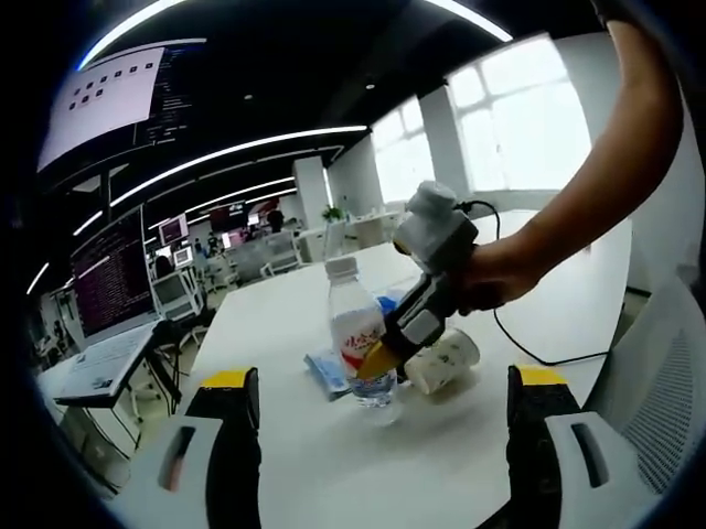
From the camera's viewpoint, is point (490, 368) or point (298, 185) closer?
point (490, 368)

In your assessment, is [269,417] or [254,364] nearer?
[269,417]

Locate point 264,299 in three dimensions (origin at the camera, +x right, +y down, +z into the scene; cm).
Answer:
(-42.3, 10.0, 79.6)

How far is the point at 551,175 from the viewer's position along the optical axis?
1.79m

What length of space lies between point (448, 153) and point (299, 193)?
12.956 ft

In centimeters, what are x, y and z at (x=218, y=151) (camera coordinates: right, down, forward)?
(-276.4, -210.7, 296.6)

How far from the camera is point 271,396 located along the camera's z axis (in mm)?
309

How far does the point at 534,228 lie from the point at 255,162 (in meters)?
5.89

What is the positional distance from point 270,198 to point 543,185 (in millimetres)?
5955

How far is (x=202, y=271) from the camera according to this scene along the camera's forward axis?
3862 mm

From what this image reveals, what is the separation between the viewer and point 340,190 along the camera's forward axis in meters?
6.38

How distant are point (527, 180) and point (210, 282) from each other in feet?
19.16

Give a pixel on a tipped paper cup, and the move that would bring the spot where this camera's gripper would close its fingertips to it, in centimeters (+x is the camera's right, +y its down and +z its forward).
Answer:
(445, 363), offset (8.4, 5.9, 13.6)

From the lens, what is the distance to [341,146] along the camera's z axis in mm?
5328

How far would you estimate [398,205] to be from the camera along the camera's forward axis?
430.3 centimetres

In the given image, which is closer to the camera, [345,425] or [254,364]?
[345,425]

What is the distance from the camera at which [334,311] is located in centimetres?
21.4

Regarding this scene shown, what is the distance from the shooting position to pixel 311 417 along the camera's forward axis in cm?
26.5
